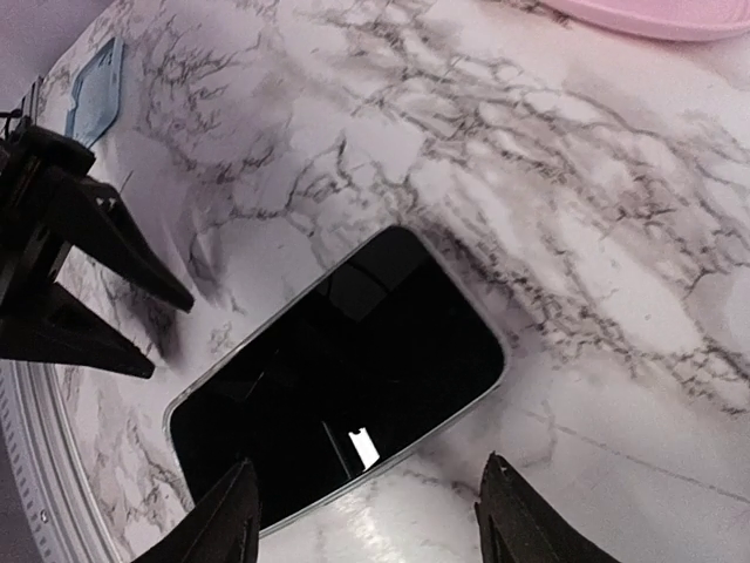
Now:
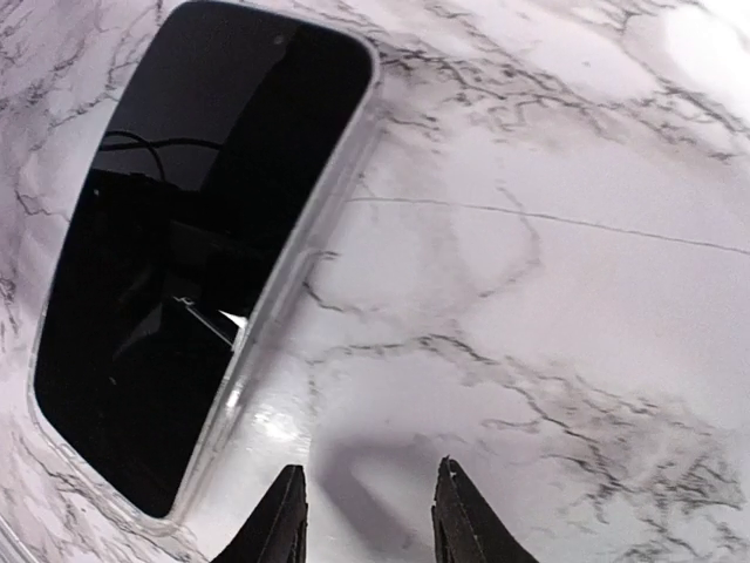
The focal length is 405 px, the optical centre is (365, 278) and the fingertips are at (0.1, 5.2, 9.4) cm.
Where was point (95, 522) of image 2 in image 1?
[172, 508]
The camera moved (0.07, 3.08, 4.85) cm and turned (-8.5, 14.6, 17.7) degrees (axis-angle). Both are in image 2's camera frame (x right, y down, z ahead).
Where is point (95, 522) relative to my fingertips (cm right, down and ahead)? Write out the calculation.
In image 1: (172, 508)
Lens distortion: too large to triangulate
Depth by eye: about 11.1 cm
Right of the camera: about -10.3 cm
Down from the camera: about 9.3 cm
Offset = (right, down, depth) - fingertips = (-10.3, 9.3, 11.1) - (0.1, 5.2, 9.4) = (-10.4, 4.1, 1.7) cm
Would the fingertips close on that exact spot? no
